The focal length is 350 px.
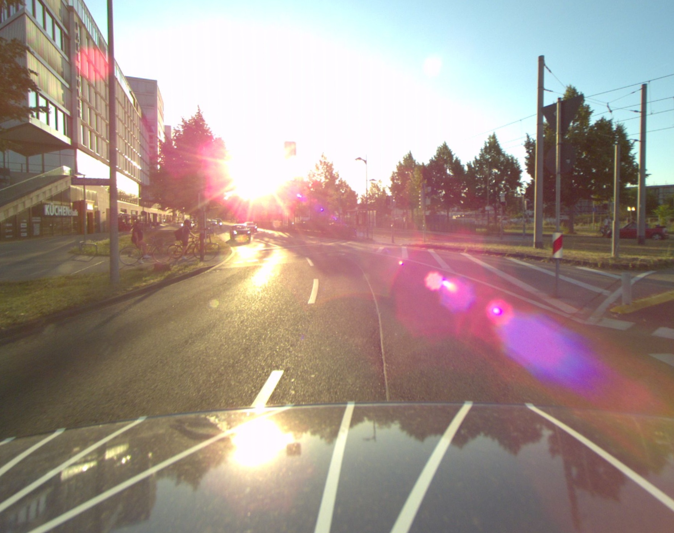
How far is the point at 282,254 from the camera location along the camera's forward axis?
60.8 ft

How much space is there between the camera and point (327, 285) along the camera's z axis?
30.2ft

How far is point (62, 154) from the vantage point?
41.2 metres

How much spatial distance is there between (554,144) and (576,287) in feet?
101

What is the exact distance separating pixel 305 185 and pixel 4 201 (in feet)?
90.9

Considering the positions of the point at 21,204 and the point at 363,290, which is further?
the point at 21,204

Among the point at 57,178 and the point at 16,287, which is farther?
the point at 57,178

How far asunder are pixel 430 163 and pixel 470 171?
978cm

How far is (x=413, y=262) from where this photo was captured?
536 inches

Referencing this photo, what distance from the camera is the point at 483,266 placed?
472 inches

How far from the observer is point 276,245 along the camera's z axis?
24953 millimetres

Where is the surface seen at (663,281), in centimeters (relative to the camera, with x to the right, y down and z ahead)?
(806, 35, 827)

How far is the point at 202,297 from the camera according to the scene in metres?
8.57

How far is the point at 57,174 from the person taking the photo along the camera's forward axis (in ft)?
119

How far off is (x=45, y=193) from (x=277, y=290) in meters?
35.0

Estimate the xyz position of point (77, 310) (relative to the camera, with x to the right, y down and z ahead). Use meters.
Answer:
(-4.99, 0.81, 7.10)

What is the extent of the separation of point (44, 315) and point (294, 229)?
131ft

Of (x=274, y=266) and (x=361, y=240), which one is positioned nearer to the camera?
(x=274, y=266)

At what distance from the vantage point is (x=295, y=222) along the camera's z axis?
153 feet

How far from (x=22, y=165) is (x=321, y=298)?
42.2 meters

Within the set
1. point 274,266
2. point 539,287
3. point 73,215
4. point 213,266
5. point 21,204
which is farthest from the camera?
point 73,215

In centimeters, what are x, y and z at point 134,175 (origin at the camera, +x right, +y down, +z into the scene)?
(-4160, -1886, 7207)

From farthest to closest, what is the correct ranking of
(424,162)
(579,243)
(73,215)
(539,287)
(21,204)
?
(424,162) → (73,215) → (21,204) → (579,243) → (539,287)
